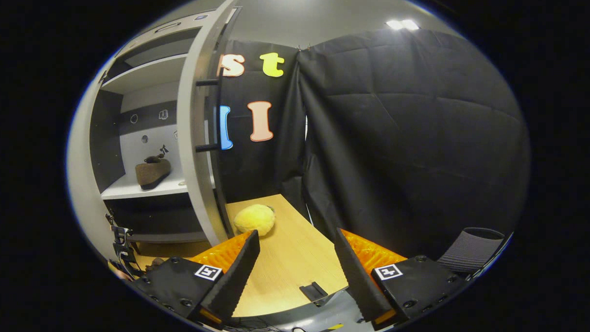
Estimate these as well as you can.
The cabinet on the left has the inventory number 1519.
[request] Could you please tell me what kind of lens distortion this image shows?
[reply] Fisheye distortion
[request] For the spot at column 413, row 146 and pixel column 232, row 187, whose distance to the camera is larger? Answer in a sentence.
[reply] Comparing how far the spot at column 413, row 146 and pixel column 232, row 187 are from the camera, the farther is pixel column 232, row 187.
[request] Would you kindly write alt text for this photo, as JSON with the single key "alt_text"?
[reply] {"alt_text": "Fisheye view from a gripper of a fuzzy yellow object on a wooden surface, beside an open cabinet and a black cloth backdrop with colourful letters."}
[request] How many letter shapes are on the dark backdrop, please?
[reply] Four letters
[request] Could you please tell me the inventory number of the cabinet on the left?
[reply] The cabinet's inventory number is 1519.
